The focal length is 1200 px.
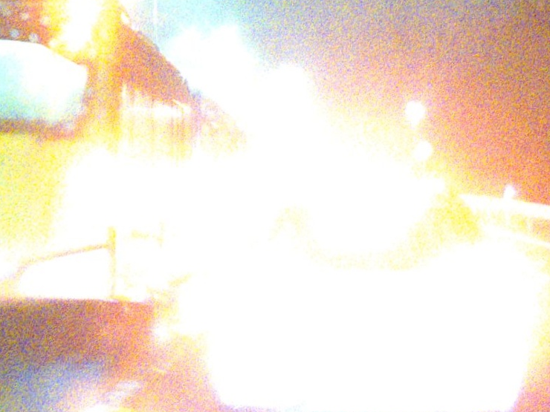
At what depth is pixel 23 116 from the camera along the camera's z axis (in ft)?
34.6

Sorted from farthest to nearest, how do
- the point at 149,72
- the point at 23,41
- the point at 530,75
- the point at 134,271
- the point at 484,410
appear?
the point at 530,75 > the point at 149,72 > the point at 134,271 > the point at 23,41 > the point at 484,410

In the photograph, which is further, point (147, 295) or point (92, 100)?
point (147, 295)

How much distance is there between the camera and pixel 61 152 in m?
10.6

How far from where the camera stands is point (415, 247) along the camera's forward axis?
22.6ft

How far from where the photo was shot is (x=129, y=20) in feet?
36.1

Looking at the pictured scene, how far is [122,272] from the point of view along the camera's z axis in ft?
35.2

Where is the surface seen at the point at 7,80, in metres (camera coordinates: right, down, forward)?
(-2.31, -1.04, 10.55)

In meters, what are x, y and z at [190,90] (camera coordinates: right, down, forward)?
(-1.25, -1.63, 17.92)

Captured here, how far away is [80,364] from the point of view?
32.5 feet

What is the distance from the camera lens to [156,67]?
1292cm

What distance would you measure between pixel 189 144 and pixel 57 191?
23.6 ft

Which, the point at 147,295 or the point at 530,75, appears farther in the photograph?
the point at 530,75

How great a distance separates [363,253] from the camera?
6.29 metres

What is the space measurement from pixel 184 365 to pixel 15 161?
231 cm

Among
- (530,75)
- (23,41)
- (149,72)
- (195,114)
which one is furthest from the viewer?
(530,75)

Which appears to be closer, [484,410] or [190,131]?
[484,410]

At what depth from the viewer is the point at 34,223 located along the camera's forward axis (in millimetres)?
10575

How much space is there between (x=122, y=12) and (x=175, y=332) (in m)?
3.09

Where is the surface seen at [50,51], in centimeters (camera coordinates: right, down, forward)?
(-194, -128, 1052)

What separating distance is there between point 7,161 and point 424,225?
5.26 meters

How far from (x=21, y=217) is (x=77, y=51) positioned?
1.46 m

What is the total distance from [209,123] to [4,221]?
841 centimetres
